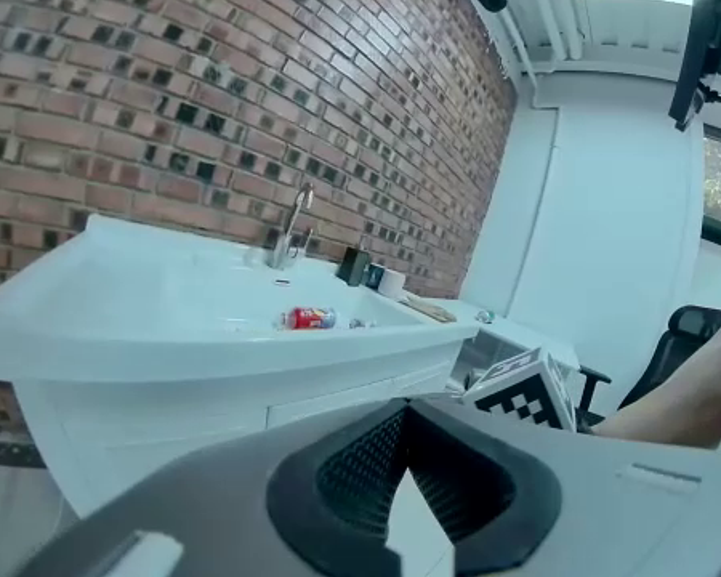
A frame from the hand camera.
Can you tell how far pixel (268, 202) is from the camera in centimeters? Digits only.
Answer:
69.9
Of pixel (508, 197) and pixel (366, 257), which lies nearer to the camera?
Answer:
pixel (366, 257)
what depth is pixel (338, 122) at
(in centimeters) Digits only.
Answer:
72.6
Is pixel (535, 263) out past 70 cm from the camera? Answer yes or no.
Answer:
Yes
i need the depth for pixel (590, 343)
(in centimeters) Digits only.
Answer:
102.1
